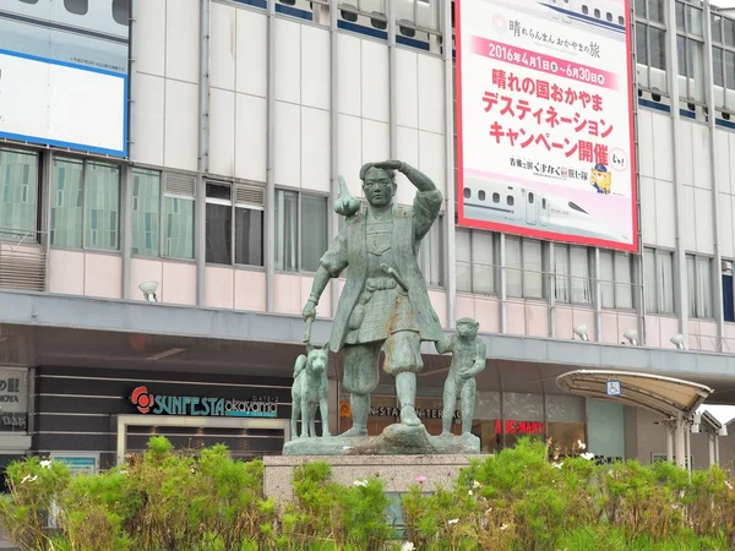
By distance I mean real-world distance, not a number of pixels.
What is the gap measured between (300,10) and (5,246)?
8.50 m

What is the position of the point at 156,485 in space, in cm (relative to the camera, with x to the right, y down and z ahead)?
(-155, 154, 991)

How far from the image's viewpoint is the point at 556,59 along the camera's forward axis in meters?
32.2

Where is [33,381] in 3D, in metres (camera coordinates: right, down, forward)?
(-6.49, 2.06, 26.22)

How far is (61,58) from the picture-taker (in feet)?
79.7

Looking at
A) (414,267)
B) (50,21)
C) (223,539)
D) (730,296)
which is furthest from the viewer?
(730,296)

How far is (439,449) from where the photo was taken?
12133 mm

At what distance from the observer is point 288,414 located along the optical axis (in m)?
29.4

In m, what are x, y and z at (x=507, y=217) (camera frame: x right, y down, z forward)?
(3.22, -1.34, 30.98)

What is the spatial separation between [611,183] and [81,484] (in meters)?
24.8

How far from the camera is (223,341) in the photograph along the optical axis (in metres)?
24.1

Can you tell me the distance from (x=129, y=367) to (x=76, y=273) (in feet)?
10.1

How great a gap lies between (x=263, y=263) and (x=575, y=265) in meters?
8.97

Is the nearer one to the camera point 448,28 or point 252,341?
point 252,341

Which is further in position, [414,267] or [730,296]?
[730,296]

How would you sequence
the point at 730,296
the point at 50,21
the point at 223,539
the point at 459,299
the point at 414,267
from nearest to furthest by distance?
the point at 223,539, the point at 414,267, the point at 50,21, the point at 459,299, the point at 730,296

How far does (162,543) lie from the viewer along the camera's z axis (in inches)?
388

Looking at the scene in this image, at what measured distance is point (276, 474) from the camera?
1187 centimetres

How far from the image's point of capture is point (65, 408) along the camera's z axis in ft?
86.2

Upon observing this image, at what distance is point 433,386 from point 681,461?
7.22m

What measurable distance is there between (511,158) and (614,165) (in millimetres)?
3615

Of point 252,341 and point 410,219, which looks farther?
point 252,341

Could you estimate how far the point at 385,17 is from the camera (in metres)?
30.0
